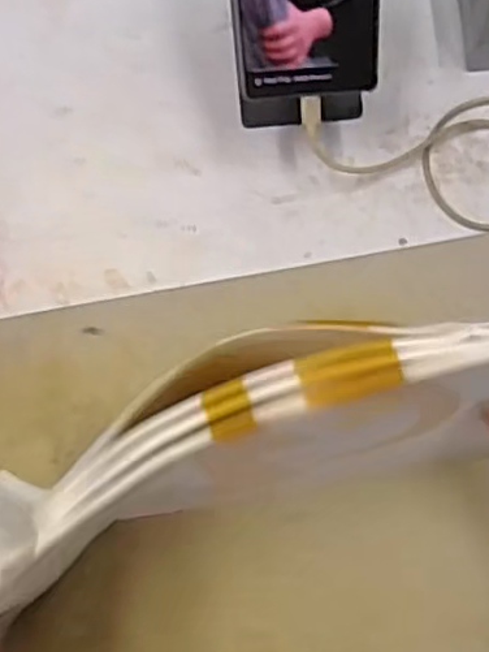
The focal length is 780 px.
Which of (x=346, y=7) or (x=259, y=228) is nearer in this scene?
(x=346, y=7)

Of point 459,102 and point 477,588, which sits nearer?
point 477,588

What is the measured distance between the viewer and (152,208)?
51.3 centimetres

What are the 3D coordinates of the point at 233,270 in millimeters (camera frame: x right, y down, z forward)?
(-6, -34, 493)

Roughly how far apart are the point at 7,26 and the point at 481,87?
325mm

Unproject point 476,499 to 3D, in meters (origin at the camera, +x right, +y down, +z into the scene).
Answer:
(0.136, 0.102, 0.442)

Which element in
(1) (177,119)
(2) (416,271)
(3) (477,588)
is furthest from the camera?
(1) (177,119)

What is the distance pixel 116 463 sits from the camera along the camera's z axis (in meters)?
0.284

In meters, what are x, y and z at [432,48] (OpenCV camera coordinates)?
(0.129, -0.188, 0.535)

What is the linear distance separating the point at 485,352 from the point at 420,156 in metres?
0.258

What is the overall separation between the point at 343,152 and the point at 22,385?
251 millimetres

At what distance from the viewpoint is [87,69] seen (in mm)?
550

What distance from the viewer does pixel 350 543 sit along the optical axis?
1.433 feet

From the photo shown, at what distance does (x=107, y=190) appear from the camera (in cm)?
51.9

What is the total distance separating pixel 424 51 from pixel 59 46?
249 mm

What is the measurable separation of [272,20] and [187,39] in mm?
141

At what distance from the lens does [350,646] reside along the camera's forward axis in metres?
0.420

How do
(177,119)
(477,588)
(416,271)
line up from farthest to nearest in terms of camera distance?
(177,119)
(416,271)
(477,588)

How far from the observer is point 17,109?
0.541 meters

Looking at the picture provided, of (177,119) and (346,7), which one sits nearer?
(346,7)

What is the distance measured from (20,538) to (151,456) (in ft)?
0.172

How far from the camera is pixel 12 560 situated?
263 mm

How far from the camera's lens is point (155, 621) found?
434 mm
